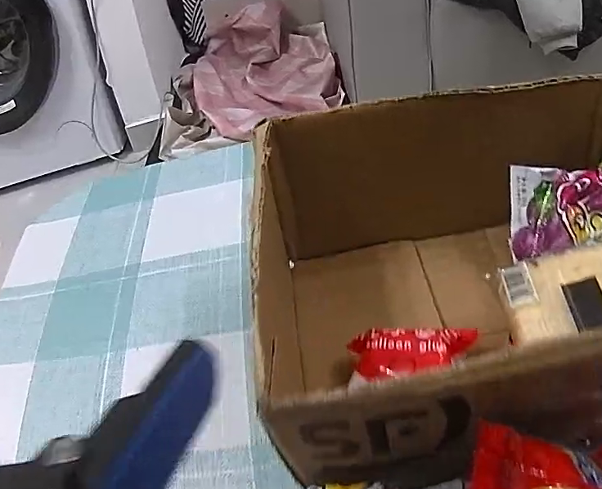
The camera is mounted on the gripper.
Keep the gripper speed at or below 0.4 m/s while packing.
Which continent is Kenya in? Kenya is in Africa.
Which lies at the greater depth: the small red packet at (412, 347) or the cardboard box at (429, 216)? cardboard box
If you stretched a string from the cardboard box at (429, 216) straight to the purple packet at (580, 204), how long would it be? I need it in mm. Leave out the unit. 110
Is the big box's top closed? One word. No
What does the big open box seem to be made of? It seems to be made of brown cardboard.
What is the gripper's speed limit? The gripper's speed limit is 0.4 m/s.
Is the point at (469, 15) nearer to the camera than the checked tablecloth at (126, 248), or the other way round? checked tablecloth at (126, 248)
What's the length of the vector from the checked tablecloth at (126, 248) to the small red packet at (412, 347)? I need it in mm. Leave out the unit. 291
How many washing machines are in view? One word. One
